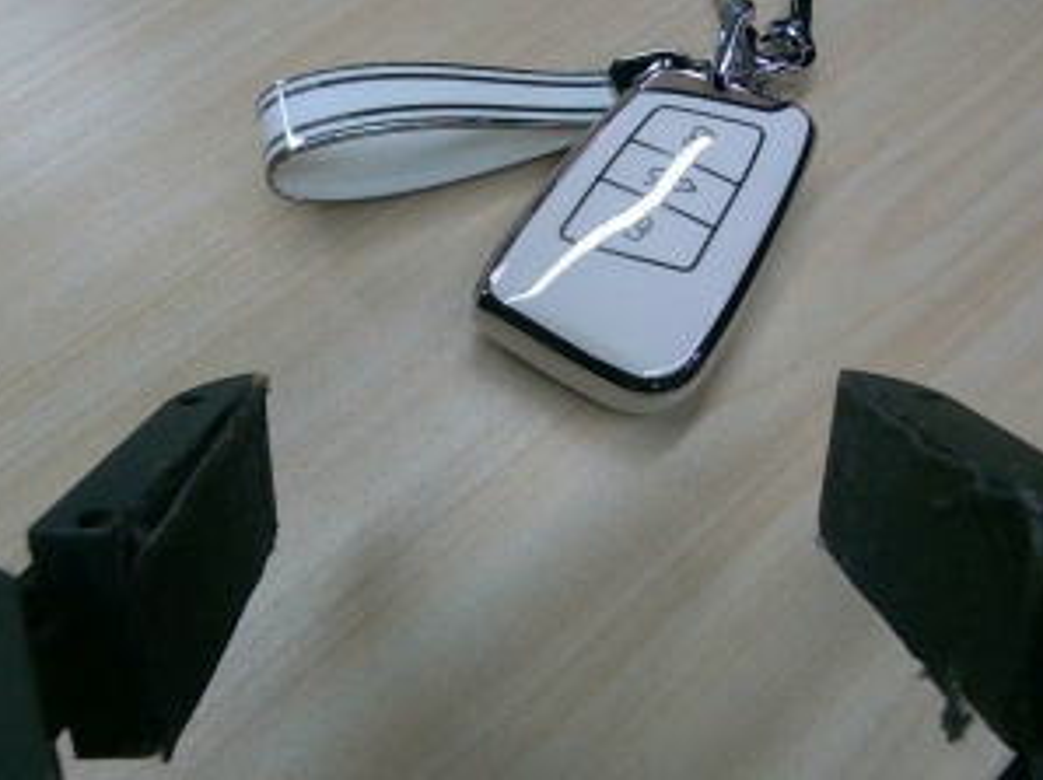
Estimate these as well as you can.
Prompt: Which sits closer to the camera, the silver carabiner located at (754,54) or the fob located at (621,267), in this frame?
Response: That's the fob.

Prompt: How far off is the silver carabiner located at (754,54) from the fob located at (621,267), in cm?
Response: Close to 7.0 centimetres.

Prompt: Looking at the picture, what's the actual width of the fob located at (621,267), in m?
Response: About 0.038 metres, judging by the image.

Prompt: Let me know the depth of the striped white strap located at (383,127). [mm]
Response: 135 millimetres.

